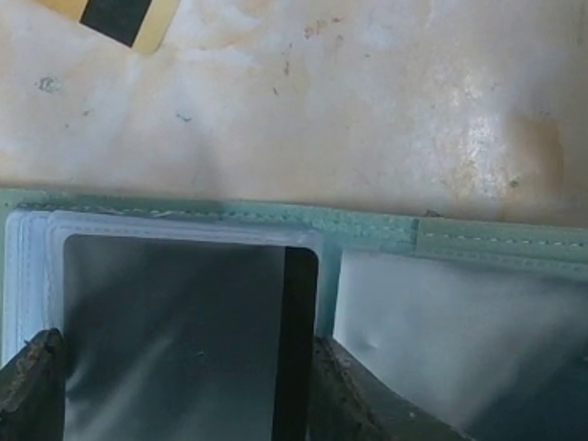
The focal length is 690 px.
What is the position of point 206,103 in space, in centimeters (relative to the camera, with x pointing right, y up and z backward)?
(-2.0, 2.6, -15.3)

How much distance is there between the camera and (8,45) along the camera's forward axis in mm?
147

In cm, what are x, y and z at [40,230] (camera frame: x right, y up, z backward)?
(-5.9, -0.2, -15.1)

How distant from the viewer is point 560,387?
0.528 ft

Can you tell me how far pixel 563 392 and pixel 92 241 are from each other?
4.33 inches

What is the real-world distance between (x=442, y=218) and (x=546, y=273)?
2.5 centimetres

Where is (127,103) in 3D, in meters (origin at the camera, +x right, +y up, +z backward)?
(-0.038, 0.026, -0.151)

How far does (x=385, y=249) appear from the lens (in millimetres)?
155

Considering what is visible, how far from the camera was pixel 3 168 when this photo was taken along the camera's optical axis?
0.496 ft

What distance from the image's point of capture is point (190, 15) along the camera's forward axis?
0.15 m

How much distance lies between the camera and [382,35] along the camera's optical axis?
0.15 meters

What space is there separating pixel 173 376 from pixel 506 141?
0.294ft

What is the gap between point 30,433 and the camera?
0.323 feet

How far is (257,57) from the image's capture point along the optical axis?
153 mm

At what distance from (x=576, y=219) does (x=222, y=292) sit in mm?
82

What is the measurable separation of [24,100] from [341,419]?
97 millimetres

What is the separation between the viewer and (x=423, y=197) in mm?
161

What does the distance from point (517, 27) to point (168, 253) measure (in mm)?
88
